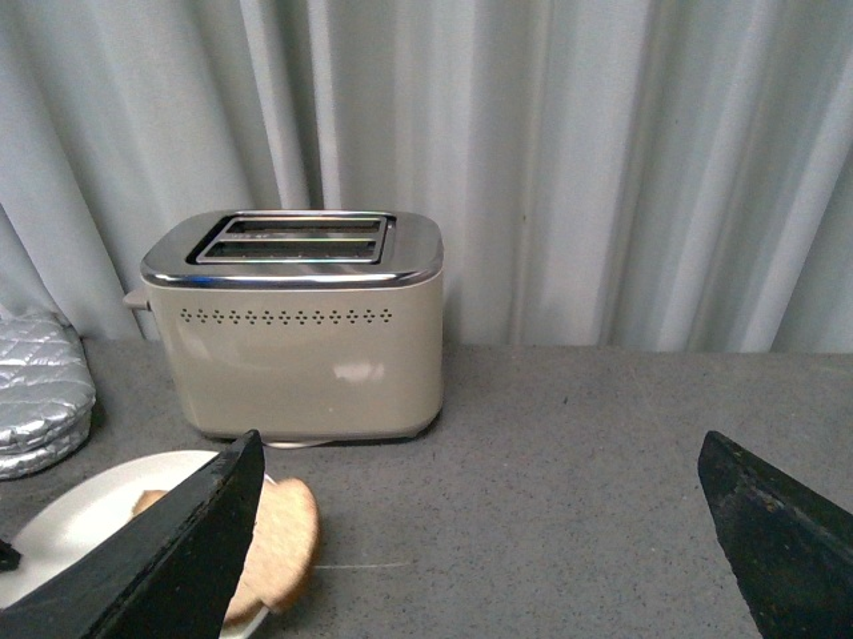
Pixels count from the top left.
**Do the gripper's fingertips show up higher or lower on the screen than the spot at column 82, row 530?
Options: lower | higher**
higher

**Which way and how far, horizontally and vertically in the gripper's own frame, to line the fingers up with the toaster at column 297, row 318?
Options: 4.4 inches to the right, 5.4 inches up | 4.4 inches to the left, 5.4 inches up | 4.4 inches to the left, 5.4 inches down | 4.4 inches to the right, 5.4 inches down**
4.4 inches to the left, 5.4 inches down

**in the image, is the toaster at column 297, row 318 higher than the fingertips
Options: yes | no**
yes

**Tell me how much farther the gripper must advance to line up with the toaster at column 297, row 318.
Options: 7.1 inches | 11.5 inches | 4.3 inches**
11.5 inches

